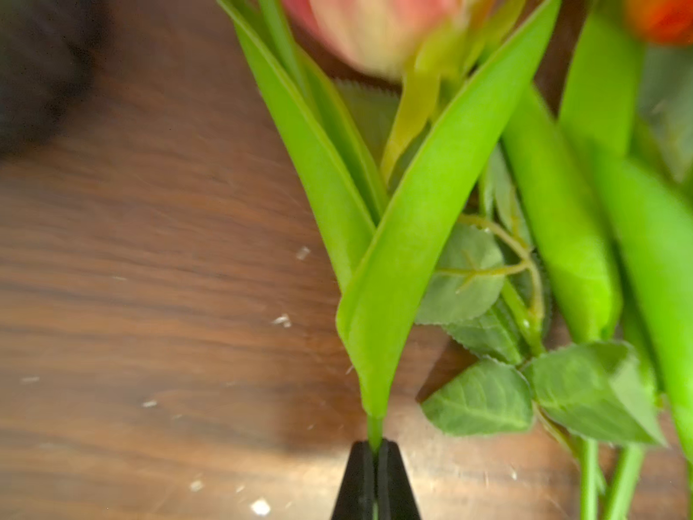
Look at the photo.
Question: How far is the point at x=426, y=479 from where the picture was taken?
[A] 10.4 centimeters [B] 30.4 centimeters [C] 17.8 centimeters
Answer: [A] 10.4 centimeters

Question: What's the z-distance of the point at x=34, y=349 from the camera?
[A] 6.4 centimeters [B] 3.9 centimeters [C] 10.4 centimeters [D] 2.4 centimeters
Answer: [C] 10.4 centimeters

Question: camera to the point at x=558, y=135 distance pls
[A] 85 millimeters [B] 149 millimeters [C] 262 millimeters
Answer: [A] 85 millimeters

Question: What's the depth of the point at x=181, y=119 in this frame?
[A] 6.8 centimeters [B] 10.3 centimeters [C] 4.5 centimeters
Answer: [B] 10.3 centimeters

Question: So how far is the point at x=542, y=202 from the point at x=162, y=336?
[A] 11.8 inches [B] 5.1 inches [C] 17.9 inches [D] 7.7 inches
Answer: [B] 5.1 inches

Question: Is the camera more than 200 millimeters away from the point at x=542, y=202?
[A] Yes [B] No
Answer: [B] No

